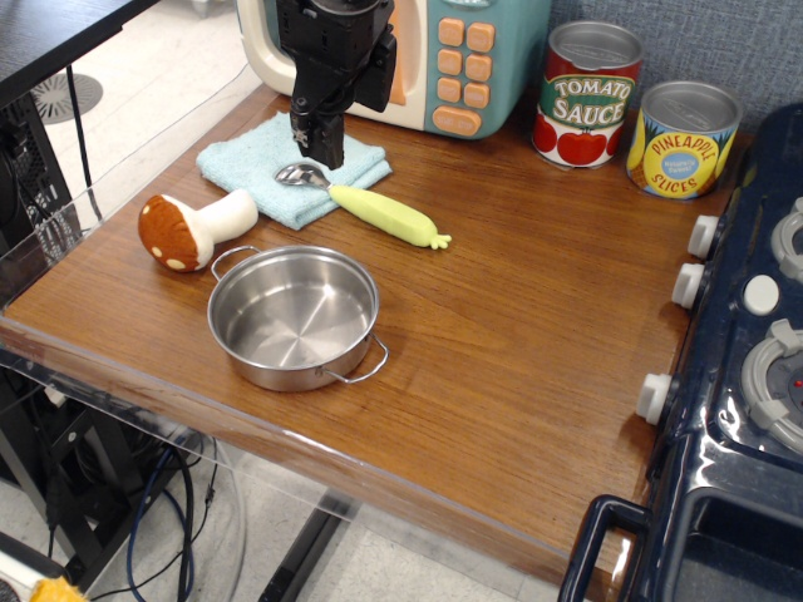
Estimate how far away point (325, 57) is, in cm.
41.9
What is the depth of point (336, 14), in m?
0.383
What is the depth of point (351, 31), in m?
0.397
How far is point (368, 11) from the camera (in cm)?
38.6
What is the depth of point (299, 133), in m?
0.425
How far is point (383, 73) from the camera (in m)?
0.469
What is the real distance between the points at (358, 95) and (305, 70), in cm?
7.9
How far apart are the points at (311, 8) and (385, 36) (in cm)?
7.4
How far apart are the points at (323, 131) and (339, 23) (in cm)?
6.0
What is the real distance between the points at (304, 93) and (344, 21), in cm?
4.5
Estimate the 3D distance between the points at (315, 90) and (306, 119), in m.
0.016
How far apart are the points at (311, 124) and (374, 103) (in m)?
0.081
